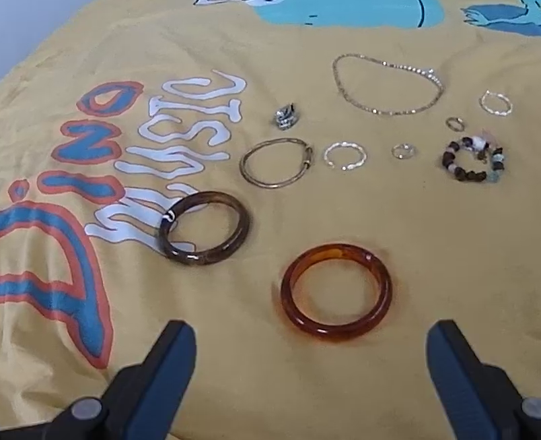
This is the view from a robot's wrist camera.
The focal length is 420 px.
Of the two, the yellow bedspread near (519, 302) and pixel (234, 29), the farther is pixel (234, 29).
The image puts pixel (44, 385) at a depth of 24cm.
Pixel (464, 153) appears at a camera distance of 36cm.
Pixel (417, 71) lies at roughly 46cm from the camera.
